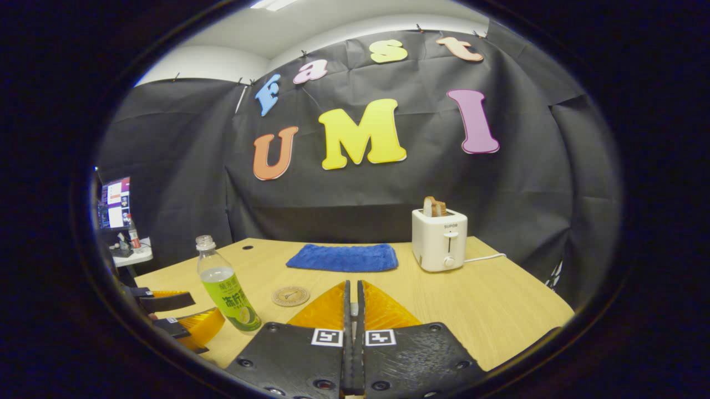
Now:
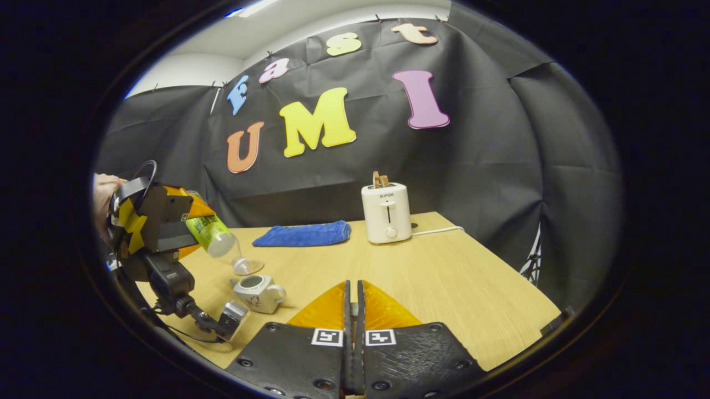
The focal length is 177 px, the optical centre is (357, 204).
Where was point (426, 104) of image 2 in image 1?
[479, 127]
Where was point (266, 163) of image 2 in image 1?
[300, 173]
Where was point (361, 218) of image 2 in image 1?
[406, 240]
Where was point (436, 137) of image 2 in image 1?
[483, 162]
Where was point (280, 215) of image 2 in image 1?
[313, 231]
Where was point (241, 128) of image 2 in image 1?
[271, 131]
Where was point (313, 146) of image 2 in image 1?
[357, 161]
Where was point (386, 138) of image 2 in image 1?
[439, 160]
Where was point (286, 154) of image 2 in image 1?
[325, 166]
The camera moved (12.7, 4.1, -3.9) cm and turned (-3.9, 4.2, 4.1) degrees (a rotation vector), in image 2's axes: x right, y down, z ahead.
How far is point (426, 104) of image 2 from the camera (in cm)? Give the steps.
In image 1: (479, 127)
Lens distortion: too large to triangulate
Depth ≈ 51.8 cm
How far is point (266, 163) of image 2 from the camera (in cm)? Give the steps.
In image 1: (300, 173)
Lens distortion: too large to triangulate
Depth ≈ 79.6 cm
